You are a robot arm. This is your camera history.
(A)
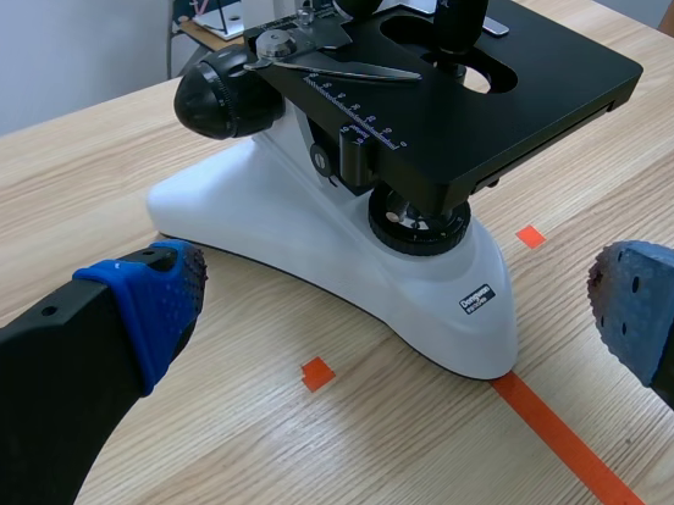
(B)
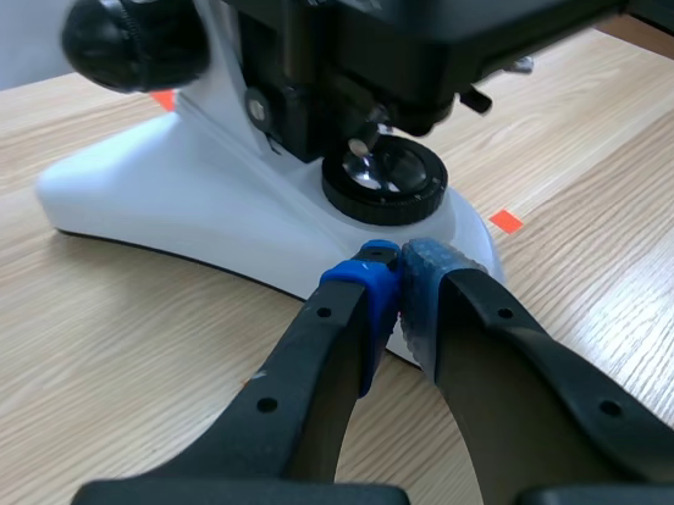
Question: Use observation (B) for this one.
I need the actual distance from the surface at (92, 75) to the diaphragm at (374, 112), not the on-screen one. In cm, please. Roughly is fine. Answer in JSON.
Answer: {"estimate_cm": 16}

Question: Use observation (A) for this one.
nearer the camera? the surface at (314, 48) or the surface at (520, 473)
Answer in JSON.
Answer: {"estimate": "surface at (314, 48)"}

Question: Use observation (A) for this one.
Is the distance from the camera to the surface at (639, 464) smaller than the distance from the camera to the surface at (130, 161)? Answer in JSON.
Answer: {"estimate": true}

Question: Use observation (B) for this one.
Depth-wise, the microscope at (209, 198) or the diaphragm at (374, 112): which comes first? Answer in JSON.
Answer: {"estimate": "diaphragm"}

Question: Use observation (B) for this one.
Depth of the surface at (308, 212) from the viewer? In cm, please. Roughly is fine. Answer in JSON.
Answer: {"estimate_cm": 25}

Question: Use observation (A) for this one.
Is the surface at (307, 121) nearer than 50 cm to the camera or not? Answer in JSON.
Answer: {"estimate": true}

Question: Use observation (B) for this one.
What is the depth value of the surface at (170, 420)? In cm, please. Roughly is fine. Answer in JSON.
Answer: {"estimate_cm": 24}

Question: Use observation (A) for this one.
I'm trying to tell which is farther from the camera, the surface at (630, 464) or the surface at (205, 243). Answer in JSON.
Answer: {"estimate": "surface at (205, 243)"}

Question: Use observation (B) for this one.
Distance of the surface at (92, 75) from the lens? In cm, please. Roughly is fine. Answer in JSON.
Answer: {"estimate_cm": 23}

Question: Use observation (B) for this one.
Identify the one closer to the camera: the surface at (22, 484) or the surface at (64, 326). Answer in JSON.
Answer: {"estimate": "surface at (22, 484)"}

